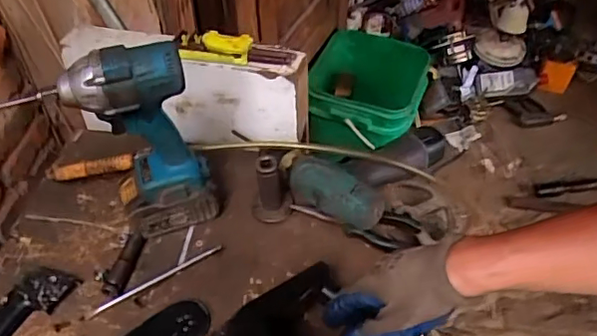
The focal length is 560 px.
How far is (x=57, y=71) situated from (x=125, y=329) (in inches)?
22.60

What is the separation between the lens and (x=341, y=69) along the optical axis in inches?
68.36

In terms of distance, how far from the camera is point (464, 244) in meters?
0.499

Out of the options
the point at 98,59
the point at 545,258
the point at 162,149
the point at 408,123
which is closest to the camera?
the point at 545,258

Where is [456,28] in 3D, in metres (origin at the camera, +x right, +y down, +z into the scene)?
(0.541, -0.479, 1.913)

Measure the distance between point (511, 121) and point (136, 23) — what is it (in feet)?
4.262

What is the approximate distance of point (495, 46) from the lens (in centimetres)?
190.8

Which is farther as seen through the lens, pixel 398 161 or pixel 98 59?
pixel 398 161

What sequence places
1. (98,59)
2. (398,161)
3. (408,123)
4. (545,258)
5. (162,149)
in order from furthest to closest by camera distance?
(408,123)
(398,161)
(162,149)
(98,59)
(545,258)

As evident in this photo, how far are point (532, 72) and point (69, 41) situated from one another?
5.022ft

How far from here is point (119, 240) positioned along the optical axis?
69.8 cm

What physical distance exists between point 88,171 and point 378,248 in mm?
383

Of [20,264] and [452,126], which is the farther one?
[452,126]

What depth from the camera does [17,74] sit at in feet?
3.276

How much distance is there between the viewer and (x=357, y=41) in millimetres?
1746

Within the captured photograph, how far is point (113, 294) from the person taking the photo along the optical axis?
2.081 feet

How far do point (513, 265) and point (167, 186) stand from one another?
1.249 ft

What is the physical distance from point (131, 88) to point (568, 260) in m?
0.425

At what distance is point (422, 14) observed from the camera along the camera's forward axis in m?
2.033

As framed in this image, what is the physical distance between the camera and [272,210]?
69.7cm

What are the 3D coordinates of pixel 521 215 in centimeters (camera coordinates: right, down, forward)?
(65.7, 14.0, 167.1)

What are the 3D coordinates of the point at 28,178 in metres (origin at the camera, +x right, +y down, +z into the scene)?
(-0.495, 0.020, 1.007)

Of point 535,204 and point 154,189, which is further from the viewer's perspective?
point 535,204
